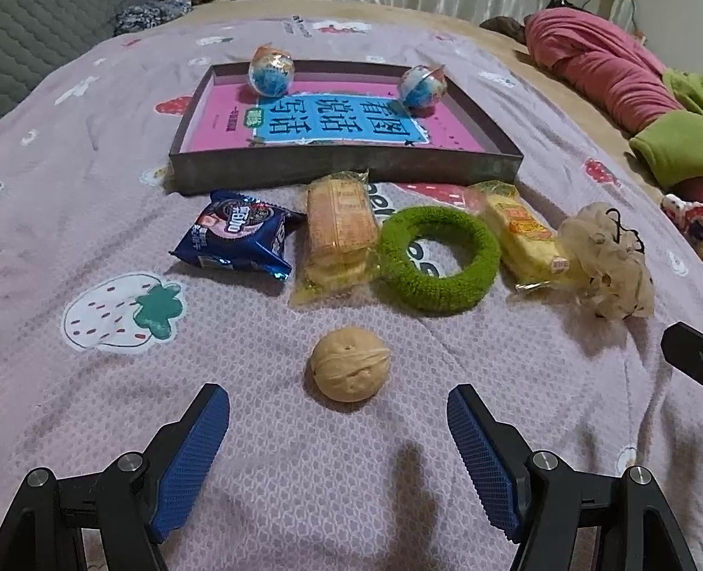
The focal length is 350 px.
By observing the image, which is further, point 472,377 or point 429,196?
point 429,196

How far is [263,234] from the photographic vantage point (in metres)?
0.19

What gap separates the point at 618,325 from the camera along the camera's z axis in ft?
0.65

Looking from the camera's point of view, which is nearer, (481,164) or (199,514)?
(199,514)

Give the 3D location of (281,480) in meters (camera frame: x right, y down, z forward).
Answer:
(-0.027, 0.077, 0.123)

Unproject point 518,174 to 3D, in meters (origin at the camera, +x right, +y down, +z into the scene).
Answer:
(0.163, -0.108, 0.306)

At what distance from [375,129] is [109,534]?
359 millimetres

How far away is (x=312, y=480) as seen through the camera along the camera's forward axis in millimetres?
124

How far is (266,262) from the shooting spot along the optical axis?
0.598 feet

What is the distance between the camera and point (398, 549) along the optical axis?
4.19 inches

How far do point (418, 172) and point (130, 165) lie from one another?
0.25 meters

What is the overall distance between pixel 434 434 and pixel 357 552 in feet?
0.20

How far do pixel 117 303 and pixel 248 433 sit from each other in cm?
10.6

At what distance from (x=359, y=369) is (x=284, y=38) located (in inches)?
24.96

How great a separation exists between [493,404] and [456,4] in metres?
3.00

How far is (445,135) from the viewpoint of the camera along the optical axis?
1.119ft

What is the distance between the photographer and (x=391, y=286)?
187mm

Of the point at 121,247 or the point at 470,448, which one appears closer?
the point at 470,448

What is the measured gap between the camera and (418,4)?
6.500ft

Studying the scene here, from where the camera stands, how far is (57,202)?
213mm

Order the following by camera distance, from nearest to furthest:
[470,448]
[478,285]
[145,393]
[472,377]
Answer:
1. [470,448]
2. [145,393]
3. [472,377]
4. [478,285]

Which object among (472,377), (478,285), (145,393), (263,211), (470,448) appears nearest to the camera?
(470,448)

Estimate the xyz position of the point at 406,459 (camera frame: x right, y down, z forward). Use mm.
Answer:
(23, 72, 133)
